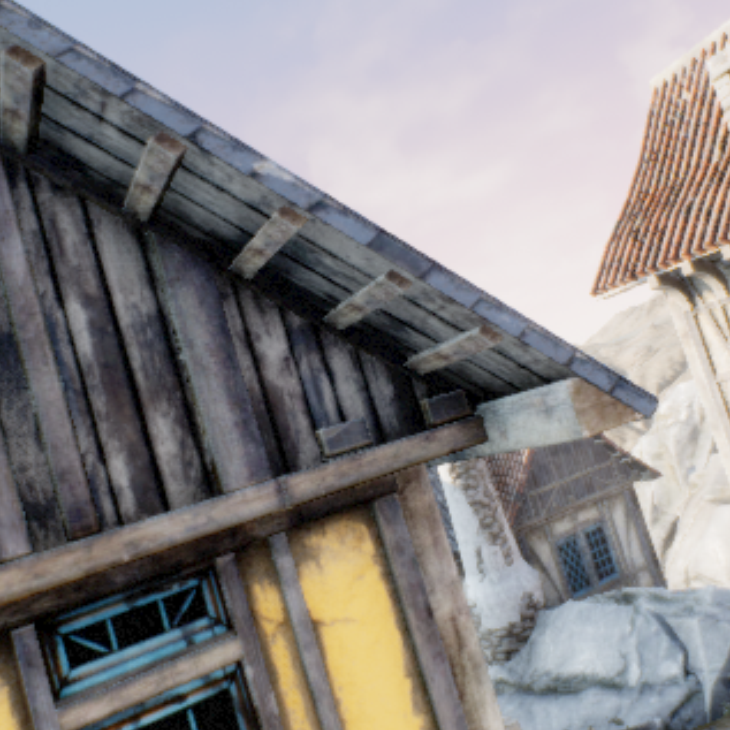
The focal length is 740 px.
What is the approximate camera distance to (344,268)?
289 cm

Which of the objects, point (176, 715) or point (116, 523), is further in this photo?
point (176, 715)

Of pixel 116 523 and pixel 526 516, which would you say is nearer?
pixel 116 523

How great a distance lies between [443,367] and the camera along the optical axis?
3387mm

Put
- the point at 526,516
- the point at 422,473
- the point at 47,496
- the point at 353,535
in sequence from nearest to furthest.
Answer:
the point at 47,496 < the point at 353,535 < the point at 422,473 < the point at 526,516

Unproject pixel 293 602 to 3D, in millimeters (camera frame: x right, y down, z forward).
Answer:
(-316, 1034, 3190)

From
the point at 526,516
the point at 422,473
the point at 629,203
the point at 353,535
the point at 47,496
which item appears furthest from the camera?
the point at 526,516

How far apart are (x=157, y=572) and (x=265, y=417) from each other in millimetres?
757

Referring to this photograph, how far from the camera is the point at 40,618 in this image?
9.09 feet

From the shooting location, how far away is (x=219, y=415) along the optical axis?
116 inches

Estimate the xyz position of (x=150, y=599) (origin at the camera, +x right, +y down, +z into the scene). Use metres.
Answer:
(-0.87, 0.96, 2.96)

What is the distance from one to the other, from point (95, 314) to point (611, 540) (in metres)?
17.0

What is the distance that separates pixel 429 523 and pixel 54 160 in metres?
2.35

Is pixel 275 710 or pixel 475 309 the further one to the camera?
pixel 275 710

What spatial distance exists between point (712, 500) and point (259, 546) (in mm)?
42303

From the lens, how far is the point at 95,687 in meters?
2.81

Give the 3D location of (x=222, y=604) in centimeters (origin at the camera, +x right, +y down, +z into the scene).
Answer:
(-61, 101, 309)

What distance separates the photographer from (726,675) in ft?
40.9

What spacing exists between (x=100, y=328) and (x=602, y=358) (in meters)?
77.4

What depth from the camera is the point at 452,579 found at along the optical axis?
3641 millimetres

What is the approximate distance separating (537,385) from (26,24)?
2.35m

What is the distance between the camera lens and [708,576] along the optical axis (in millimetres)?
37639

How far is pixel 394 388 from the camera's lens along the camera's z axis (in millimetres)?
3396
